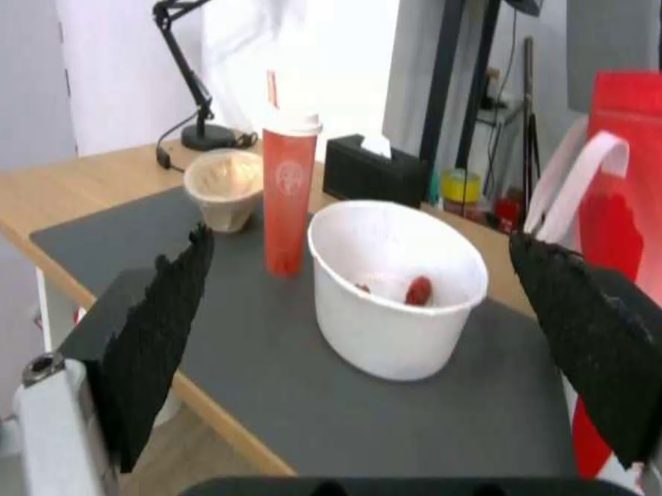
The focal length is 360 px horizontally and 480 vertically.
Input: Please identify which of the white lid at column 293, row 124 and the beige pulp bowl at column 222, row 186 is nearest the camera.
Output: white lid
Input: the takeout bag at column 639, row 197 further than 0.69 m from cam
(yes/no)
Output: no
Input: Which has the larger distance to the camera, the surface at column 220, row 223 or the surface at column 121, row 404?
Output: surface at column 220, row 223
Input: Can you tell me whether the surface at column 385, row 219 or the surface at column 584, row 468 is closer to the camera?
Output: surface at column 584, row 468
